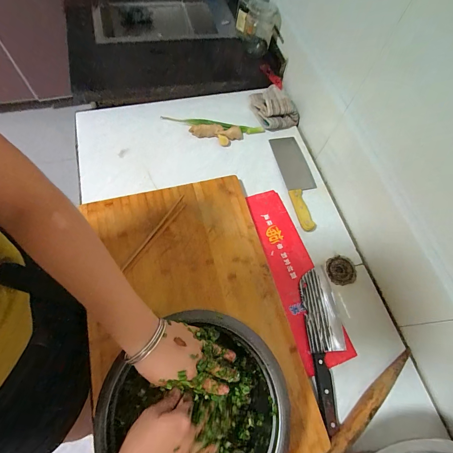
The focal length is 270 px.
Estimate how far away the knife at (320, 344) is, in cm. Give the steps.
Edges: (312, 268), (338, 428)
True size across the view ≈ 32.0 cm
Size in the image = √((338 − 312)² + (428 − 268)²) = 162 px
Depth = focal length × true size / size in the image = 270 × 32.0 / 162 = 53.3 cm
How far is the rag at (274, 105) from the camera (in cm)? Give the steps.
Edges: (271, 84), (291, 127)
True size across the view ≈ 13.8 cm
Size in the image = √((291 − 271)² + (127 − 84)²) = 47 px
Depth = focal length × true size / size in the image = 270 × 13.8 / 47 = 79.3 cm
